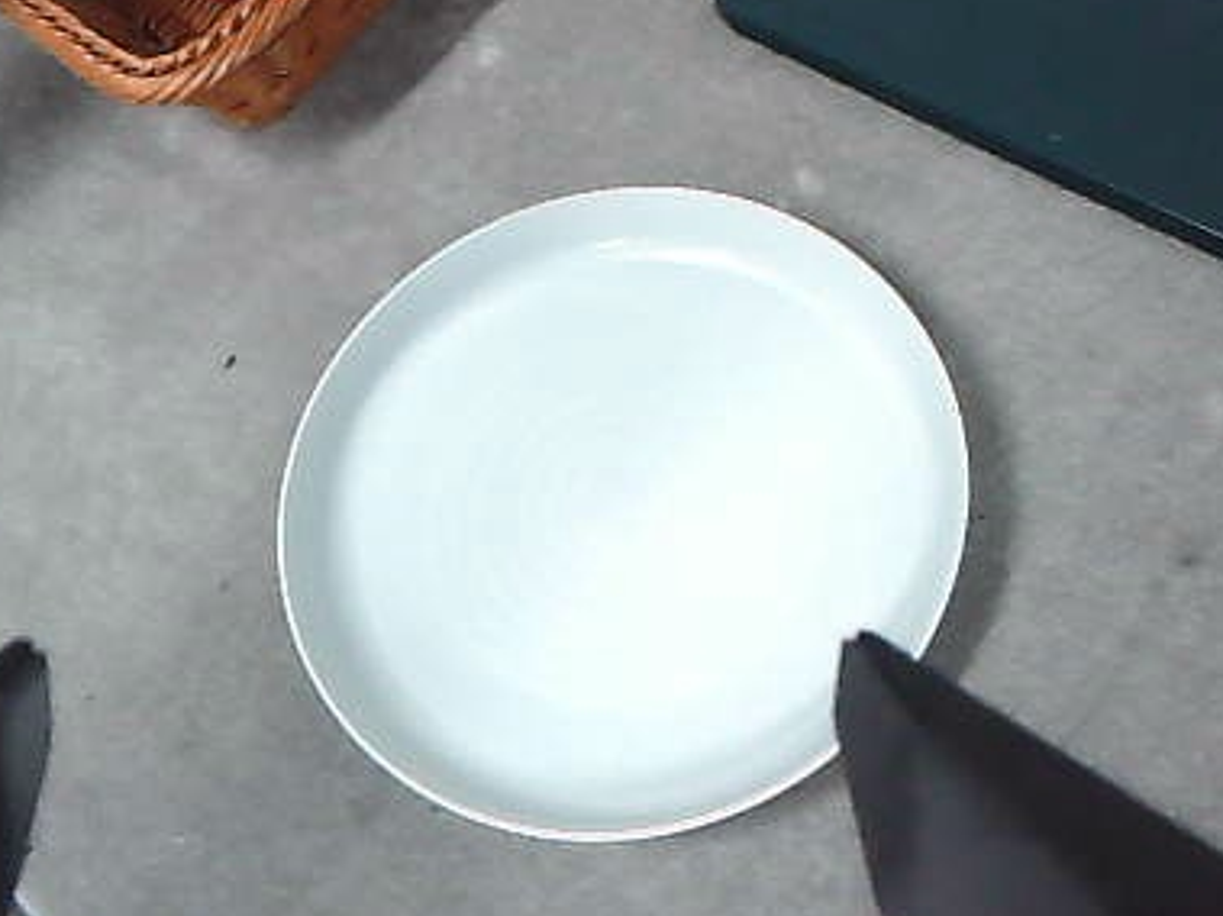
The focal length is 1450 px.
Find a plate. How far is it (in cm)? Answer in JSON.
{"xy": [634, 453], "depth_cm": 40.1}
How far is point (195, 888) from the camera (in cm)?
38.6
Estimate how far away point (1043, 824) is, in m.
0.089
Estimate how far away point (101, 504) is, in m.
0.457
